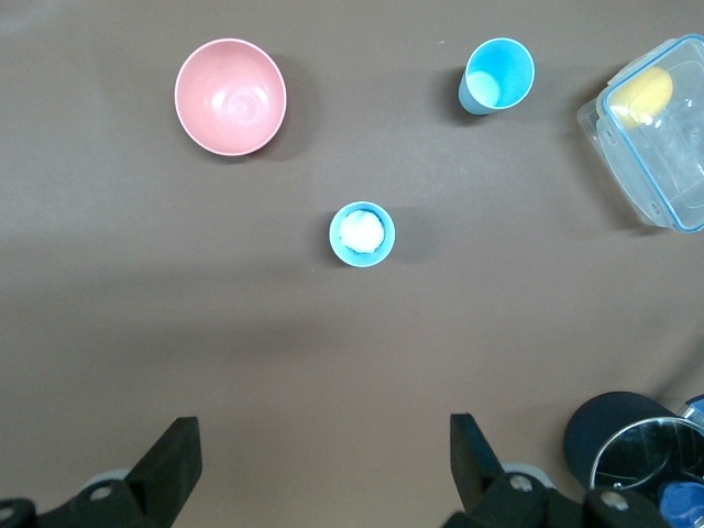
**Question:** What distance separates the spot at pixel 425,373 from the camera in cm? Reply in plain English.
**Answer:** The spot at pixel 425,373 sits about 60.6 cm away.

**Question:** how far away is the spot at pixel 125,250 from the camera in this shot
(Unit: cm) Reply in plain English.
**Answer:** Its depth is about 58.8 cm.

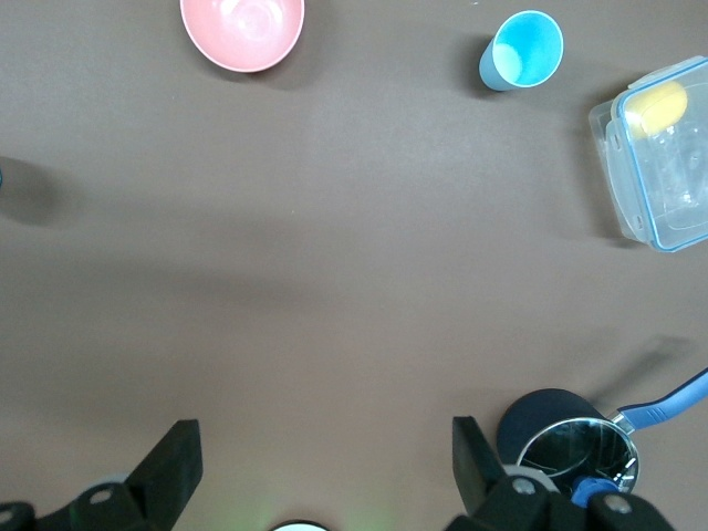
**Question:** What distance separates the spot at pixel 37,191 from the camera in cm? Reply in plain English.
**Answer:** The spot at pixel 37,191 sits about 55.4 cm away.

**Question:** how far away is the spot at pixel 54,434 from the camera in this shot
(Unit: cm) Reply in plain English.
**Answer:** Its depth is about 63.4 cm.

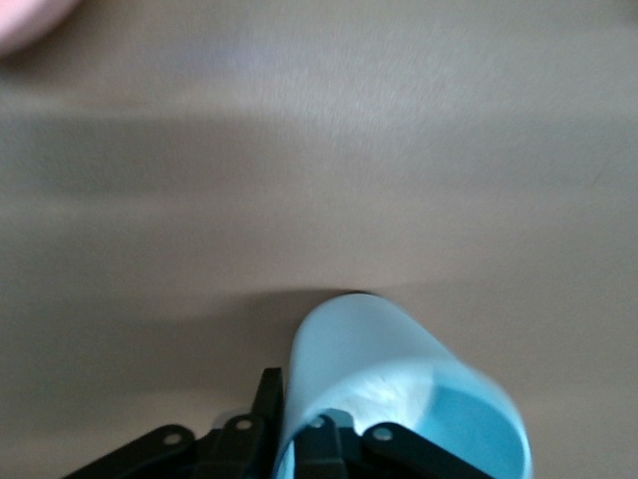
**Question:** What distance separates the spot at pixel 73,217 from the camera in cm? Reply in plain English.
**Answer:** The spot at pixel 73,217 sits about 16.0 cm away.

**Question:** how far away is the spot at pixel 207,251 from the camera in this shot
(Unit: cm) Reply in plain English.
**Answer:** Its depth is about 17.1 cm.

